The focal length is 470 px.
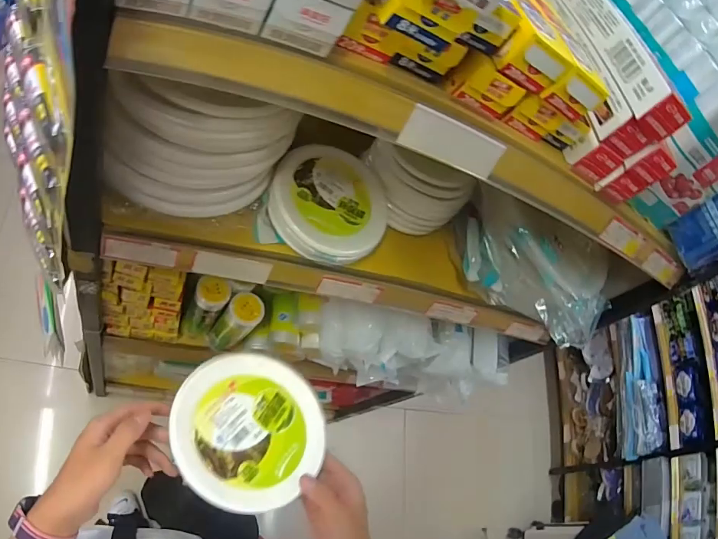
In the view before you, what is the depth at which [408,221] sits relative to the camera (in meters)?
0.662

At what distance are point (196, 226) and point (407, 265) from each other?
30.3 centimetres

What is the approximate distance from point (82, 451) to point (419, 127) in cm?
37.9

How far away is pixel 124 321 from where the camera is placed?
2.484ft

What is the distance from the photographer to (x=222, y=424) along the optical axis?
1.302ft

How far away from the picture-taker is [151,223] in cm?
49.0

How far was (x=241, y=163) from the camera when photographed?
0.459 meters

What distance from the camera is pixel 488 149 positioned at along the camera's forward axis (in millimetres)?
383

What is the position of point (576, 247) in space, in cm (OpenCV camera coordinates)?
(32.3, -4.2, 63.9)

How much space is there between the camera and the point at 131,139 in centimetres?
40.9

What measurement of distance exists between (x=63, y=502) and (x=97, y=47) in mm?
351

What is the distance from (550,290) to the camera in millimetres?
560

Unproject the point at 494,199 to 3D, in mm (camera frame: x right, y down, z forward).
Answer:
(182, -94, 601)

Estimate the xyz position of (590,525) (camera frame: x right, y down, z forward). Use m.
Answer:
(0.905, 0.842, 1.376)

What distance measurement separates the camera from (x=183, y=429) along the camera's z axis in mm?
371

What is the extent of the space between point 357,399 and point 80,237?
1.034 m
